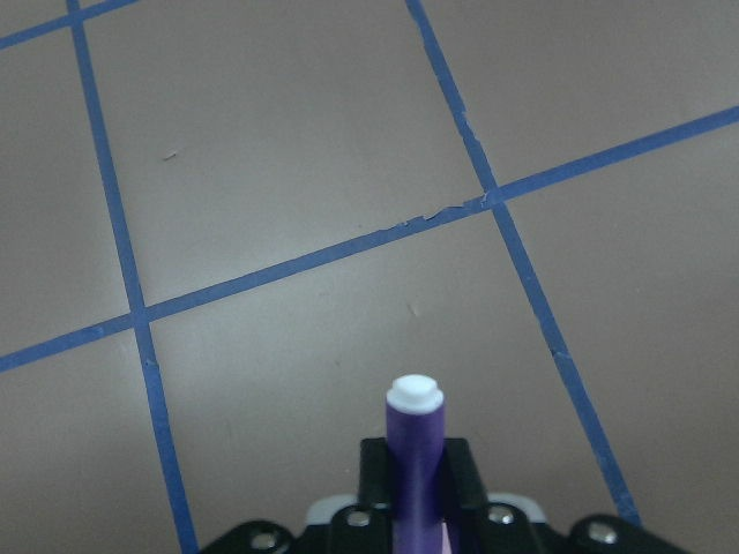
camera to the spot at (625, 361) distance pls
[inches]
12.2
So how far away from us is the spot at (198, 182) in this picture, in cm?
36.0
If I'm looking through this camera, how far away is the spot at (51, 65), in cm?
39.2
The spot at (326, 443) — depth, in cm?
31.4
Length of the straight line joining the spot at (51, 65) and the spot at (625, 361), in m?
0.442
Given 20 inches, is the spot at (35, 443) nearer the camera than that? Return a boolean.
true
